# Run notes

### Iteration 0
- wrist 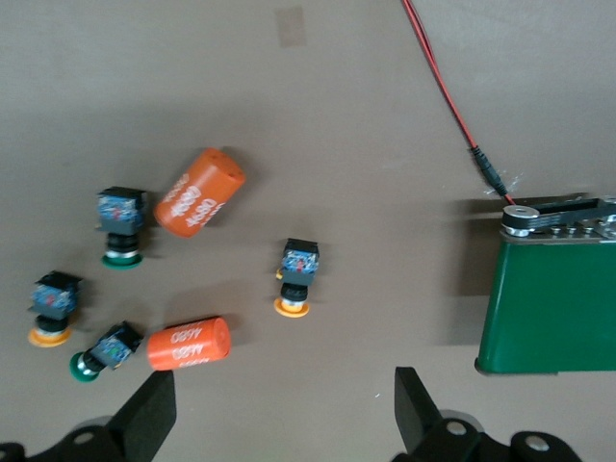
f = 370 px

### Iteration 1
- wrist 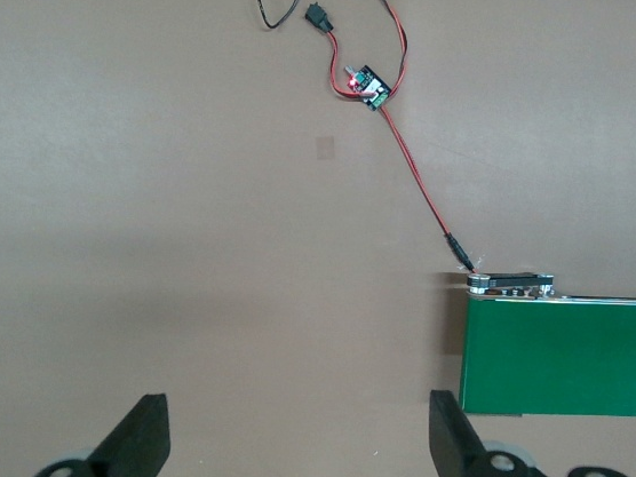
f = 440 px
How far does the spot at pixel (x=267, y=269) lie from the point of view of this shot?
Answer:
60.2 cm
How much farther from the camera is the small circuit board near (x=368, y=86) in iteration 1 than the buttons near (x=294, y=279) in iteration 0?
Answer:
17.8 cm
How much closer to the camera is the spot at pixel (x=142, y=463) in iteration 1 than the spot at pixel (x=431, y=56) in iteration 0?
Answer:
19.4 cm
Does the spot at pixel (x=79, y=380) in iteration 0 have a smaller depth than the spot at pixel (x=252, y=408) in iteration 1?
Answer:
Yes
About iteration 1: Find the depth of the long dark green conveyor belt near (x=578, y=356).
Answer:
54.8 cm
